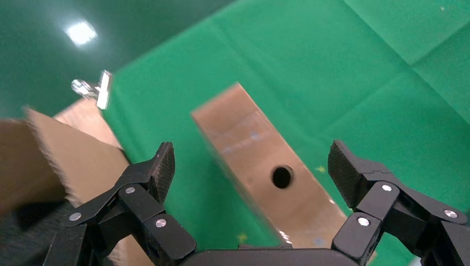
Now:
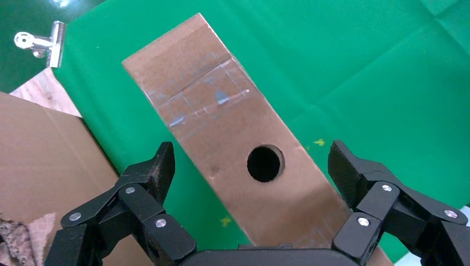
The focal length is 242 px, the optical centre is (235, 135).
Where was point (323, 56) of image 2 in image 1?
[321, 98]
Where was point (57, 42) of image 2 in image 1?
[105, 88]
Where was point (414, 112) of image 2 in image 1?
[401, 144]
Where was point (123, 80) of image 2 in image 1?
[158, 119]
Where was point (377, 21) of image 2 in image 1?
[364, 70]
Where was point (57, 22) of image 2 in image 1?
[105, 72]
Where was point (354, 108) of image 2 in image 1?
[349, 141]
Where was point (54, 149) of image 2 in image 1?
[110, 175]
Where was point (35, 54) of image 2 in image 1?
[88, 98]
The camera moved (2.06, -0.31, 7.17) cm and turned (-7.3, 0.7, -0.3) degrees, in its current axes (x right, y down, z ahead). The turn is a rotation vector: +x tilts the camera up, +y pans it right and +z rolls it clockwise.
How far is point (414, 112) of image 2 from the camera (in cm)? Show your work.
Match in image 1: (401, 144)
Lens distortion: small
Corrected for the turn = (401, 144) rotated by (7.3, -0.7, 0.3) degrees = (397, 114)
Parallax in x = 397 - 414 = -17 px
Pixels from centre = 397 - 235 = 162 px
Depth = (focal length * move right - pixels from centre * move ahead) / parallax = (242 * 2.06 - 162 * 7.17) / (-17) = (498.52 - 1161.54) / (-17) = -663.02 / (-17) = 39.0 cm
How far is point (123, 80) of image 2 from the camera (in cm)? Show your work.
Match in image 1: (158, 119)
Lens distortion: small
Corrected for the turn = (158, 119) rotated by (7.3, -0.7, 0.3) degrees = (154, 87)
Parallax in x = 154 - 123 = 31 px
Pixels from centre = 154 - 235 = -81 px
Depth = (focal length * move right - pixels from centre * move ahead) / parallax = (242 * 2.06 - (-81) * 7.17) / 31 = (498.52 - (-580.77)) / 31 = 1079.29 / 31 = 34.8 cm
